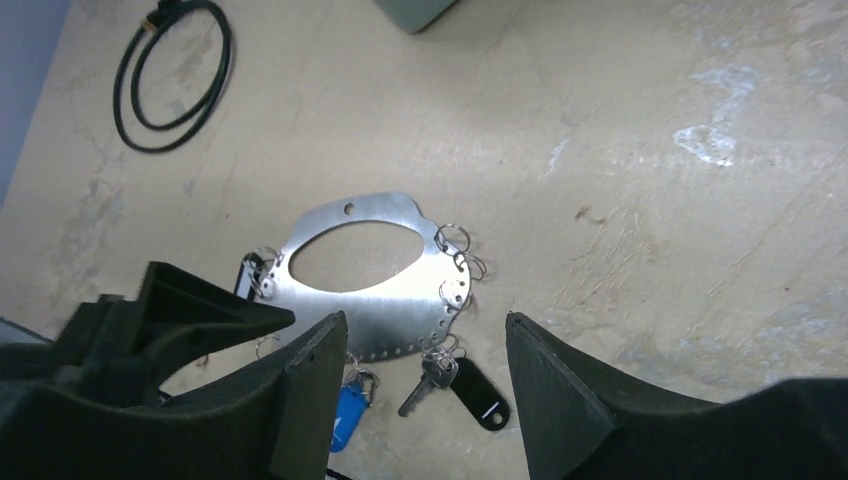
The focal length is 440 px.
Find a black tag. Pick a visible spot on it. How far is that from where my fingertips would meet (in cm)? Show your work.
Where the fingertips would meet: pixel (426, 322), depth ≈ 14.8 cm
Black tag: pixel (472, 387), depth ≈ 26.3 cm
Forward = object depth − fingertip depth = 26.3 − 14.8 = 11.5 cm
Right of the fingertips ≈ 2.6 cm
Down from the fingertips ≈ 6.0 cm
Distance = √(forward² + right² + down²) = √(11.5² + 2.6² + 6.0²) = 13.2 cm
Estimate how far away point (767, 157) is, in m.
0.228
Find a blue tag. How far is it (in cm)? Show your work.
Location: (351, 407)
Edges: (345, 445), (355, 384)
Size in pixels = √((355 − 345)² + (445 − 384)²) = 62 px
Physical size ≈ 4.1 cm
Depth = focal length × physical size / size in pixels = 440 × 4.1 / 62 = 29.1 cm
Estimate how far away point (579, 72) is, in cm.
27.7
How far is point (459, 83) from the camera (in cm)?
31.1
